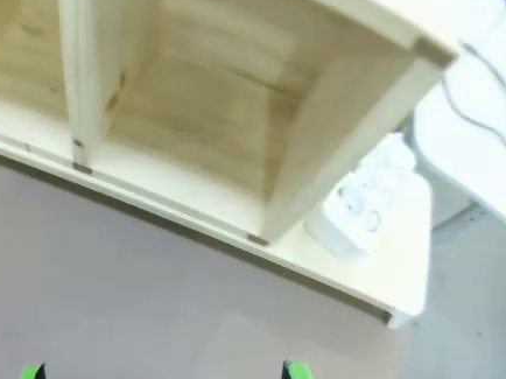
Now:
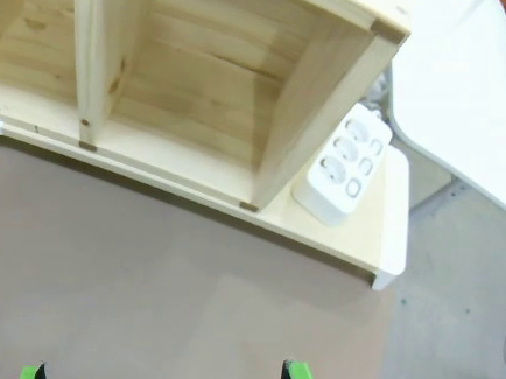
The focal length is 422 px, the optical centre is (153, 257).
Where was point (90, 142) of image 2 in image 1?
[84, 164]
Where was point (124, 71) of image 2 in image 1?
[123, 85]
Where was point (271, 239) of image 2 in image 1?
[280, 273]
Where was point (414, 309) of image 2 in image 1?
[425, 332]
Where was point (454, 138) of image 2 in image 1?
[476, 161]
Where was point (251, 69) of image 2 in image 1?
[265, 85]
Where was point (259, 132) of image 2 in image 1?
[271, 155]
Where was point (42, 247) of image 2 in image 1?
[31, 276]
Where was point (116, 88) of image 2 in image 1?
[114, 103]
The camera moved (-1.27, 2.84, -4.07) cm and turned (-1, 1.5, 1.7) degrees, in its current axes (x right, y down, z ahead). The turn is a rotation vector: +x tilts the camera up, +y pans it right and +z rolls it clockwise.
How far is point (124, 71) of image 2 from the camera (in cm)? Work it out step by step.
Same point in image 1: (123, 85)
Lens distortion: too large to triangulate
Estimated depth ≈ 43.6 cm
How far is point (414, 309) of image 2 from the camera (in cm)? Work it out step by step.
Same point in image 1: (425, 332)
Lens distortion: too large to triangulate
Estimated depth ≈ 147.1 cm
